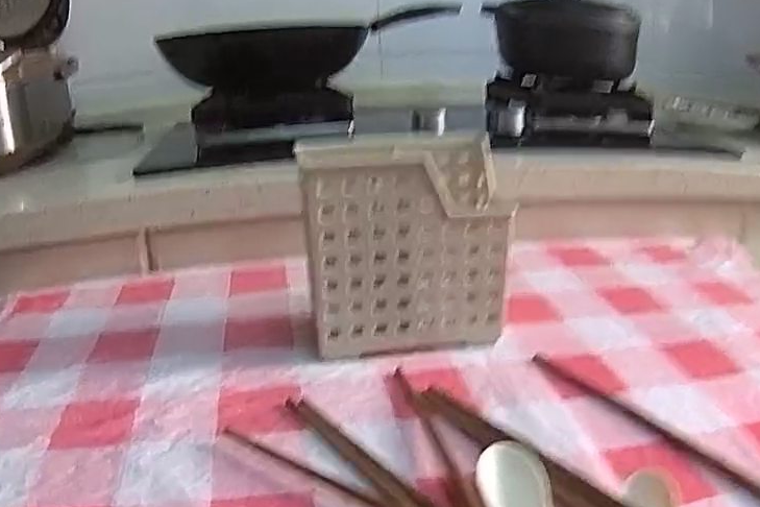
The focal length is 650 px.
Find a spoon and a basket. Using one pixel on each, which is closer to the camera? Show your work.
Spoon: at (511, 477), depth ≈ 31.8 cm
Basket: at (407, 222), depth ≈ 42.5 cm
Compare the depths: 31.8 < 42.5
Closer: spoon
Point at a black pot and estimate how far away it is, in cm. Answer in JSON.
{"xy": [563, 33], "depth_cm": 76.7}
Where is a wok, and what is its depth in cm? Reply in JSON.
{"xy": [239, 57], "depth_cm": 76.0}
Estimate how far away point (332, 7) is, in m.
1.069
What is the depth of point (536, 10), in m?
0.770
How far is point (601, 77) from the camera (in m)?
0.799
